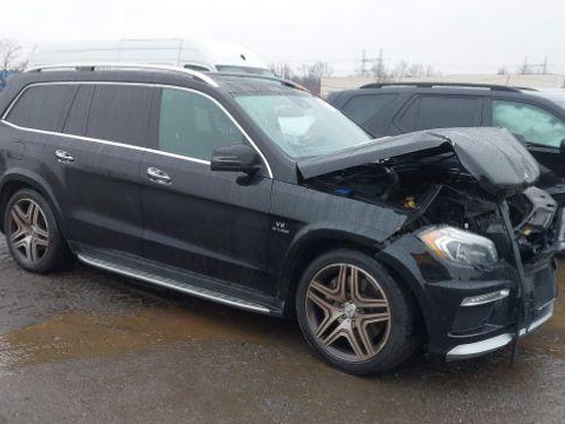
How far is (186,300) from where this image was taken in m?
4.99

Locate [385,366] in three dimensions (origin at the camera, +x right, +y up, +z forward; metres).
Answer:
(0.61, -0.93, 3.62)

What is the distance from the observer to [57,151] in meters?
5.12

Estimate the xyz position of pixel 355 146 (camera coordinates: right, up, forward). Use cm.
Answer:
(54, 48, 452)

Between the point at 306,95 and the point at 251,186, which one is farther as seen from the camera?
the point at 306,95

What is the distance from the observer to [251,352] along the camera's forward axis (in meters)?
4.06

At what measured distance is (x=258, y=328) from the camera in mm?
4493

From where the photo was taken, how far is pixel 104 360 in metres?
3.86

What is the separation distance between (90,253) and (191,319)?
114 cm

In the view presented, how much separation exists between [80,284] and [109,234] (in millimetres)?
737

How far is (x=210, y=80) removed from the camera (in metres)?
4.51

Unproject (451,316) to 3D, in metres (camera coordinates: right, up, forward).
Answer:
(0.95, -0.59, 3.42)

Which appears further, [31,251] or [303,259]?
[31,251]

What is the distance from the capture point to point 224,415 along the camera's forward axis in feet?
10.7

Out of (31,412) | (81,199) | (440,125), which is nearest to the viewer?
(31,412)

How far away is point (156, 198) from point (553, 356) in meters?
3.03

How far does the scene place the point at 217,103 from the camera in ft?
14.4

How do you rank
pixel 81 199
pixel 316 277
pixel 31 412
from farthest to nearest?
1. pixel 81 199
2. pixel 316 277
3. pixel 31 412

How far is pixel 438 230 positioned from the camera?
357cm

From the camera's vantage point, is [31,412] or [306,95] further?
[306,95]

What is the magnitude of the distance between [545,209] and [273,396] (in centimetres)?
230

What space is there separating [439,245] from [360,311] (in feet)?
2.07

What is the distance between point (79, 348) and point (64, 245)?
5.04ft
